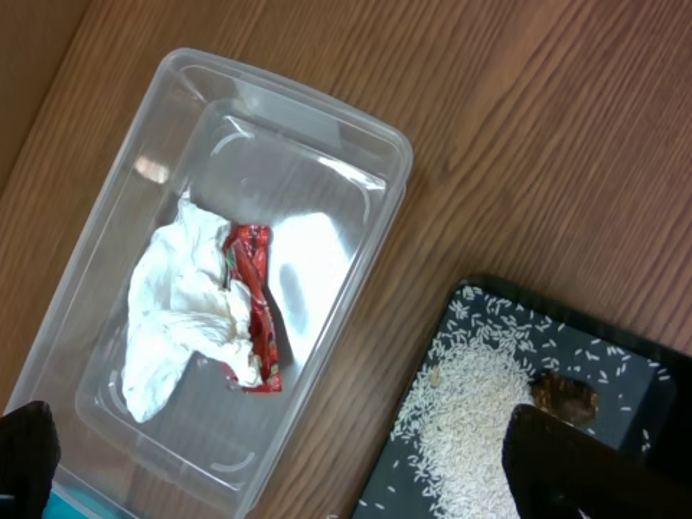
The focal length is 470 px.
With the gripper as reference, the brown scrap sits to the right.
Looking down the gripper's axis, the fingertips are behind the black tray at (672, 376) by 0.196 m.
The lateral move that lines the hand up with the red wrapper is 0.018 m left.
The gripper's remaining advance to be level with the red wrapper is 0.246 m.
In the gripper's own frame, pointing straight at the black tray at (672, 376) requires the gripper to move down.
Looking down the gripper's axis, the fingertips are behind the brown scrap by 0.195 m.
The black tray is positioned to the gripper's right.
